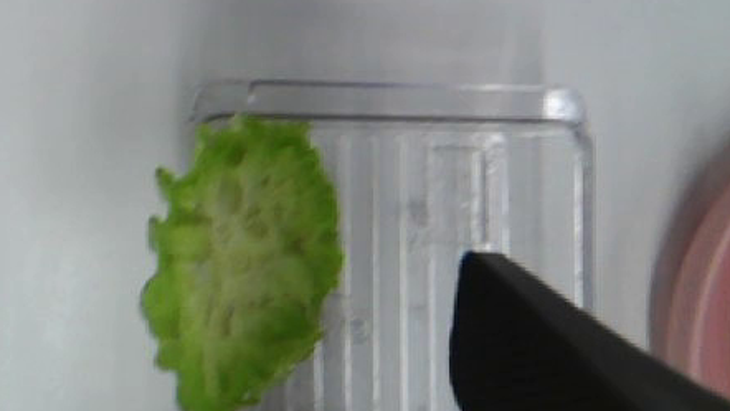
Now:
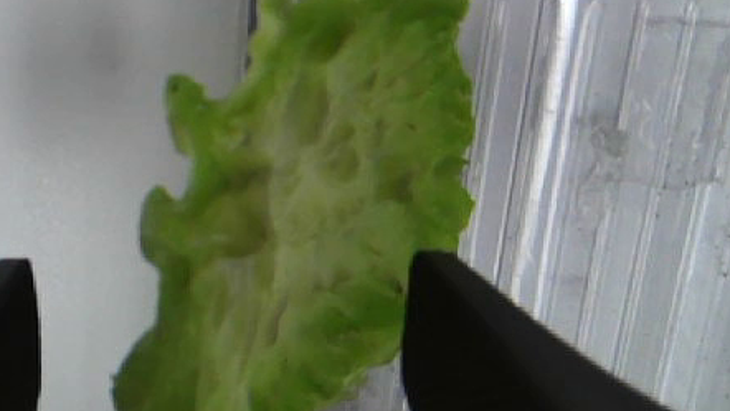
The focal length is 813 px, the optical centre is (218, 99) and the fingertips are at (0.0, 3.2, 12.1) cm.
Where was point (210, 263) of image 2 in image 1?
[184, 261]
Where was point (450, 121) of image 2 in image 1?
[323, 209]
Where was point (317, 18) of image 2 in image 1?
[226, 143]
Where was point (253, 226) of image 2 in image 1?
[205, 248]
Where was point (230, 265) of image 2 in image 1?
[195, 266]
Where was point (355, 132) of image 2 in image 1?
[263, 211]
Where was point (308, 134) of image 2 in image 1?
[233, 208]
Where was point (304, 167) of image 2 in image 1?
[234, 227]
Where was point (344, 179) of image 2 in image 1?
[260, 237]
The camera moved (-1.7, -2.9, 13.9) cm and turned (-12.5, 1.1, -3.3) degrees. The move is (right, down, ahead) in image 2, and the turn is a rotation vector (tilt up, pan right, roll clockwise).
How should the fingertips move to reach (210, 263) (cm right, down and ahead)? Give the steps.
In image 1: (184, 261)
Lens distortion: small
Corrected for the turn = (184, 261) rotated by (12.5, -1.1, 3.3) degrees = (165, 79)
Parallax in y = 79 − 263 = -184 px
Pixels from centre = 79 − 99 = -20 px
Depth = (focal length × move down − pixels from centre × move ahead) / parallax = (813 × (-2.9) − (-20) × 13.9) / (-184) = (-2357.7 − (-278)) / (-184) = -2079.7 / (-184) = 11.3 cm
Right of the camera = (x − centre x) × depth / focal length = (210 − 218) × 11.3 / 813 = -0.1 cm
Down from the camera = (y − centre y) × depth / focal length = (263 − 99) × 11.3 / 813 = 2.3 cm
From the fingertips = (right, down, depth) − fingertips = (-0.1, 2.3, 11.3) − (0.0, 3.2, 12.1) = (-0.1, -0.9, -0.8) cm
Between the fingers? maybe
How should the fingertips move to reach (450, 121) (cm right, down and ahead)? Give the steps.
In image 1: (323, 209)
Lens distortion: small
Corrected for the turn = (323, 209) rotated by (12.5, -1.1, 3.3) degrees = (305, 36)
Parallax in x = 305 − 450 = -145 px
Pixels from centre = 305 − 218 = 87 px
Depth = (focal length × move right − pixels from centre × move ahead) / parallax = (813 × (-1.7) − 87 × 13.9) / (-145) = (-1382.1 − 1209.3) / (-145) = -2591.4 / (-145) = 17.9 cm
Right of the camera = (x − centre x) × depth / focal length = (450 − 218) × 17.9 / 813 = 5.1 cm
Down from the camera = (y − centre y) × depth / focal length = (121 − 99) × 17.9 / 813 = 0.5 cm
From the fingertips = (right, down, depth) − fingertips = (5.1, 0.5, 17.9) − (0.0, 3.2, 12.1) = (5.1, -2.7, 5.8) cm
Between the fingers? no
